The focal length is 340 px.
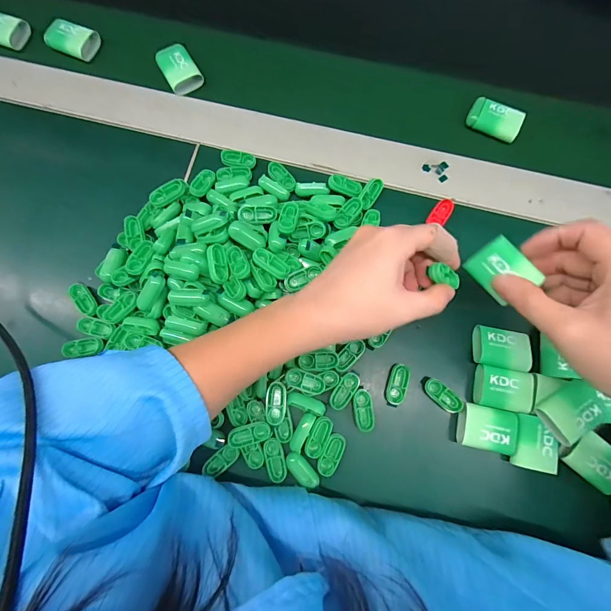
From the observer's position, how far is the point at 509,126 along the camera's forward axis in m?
0.334

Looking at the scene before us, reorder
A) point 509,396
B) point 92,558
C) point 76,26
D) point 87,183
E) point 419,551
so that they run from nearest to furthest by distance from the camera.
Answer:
point 92,558 < point 419,551 < point 509,396 < point 76,26 < point 87,183

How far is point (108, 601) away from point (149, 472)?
0.084 m

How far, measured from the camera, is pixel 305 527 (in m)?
0.231

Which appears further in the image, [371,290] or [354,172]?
[354,172]

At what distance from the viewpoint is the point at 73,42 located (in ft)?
1.193

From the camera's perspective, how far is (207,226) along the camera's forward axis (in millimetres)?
282

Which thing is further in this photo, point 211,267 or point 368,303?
point 211,267

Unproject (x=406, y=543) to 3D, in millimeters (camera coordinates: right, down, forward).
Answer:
(70, 165, 234)

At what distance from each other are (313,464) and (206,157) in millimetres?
313

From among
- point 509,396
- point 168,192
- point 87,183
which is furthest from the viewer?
point 87,183

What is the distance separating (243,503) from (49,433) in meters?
0.131

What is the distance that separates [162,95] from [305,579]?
0.445m

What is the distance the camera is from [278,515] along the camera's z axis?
0.236 m

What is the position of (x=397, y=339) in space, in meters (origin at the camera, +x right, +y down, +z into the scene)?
(0.084, 0.031, 0.308)

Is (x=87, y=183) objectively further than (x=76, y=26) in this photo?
Yes

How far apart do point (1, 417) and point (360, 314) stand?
22.7 centimetres

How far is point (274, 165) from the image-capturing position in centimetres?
33.0

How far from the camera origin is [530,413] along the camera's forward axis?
278 millimetres

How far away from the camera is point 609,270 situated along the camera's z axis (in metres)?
0.195

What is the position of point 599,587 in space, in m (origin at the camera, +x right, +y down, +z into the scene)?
(0.177, 0.169, 0.202)

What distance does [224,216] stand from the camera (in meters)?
0.280

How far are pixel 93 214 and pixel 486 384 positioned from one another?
59.3cm
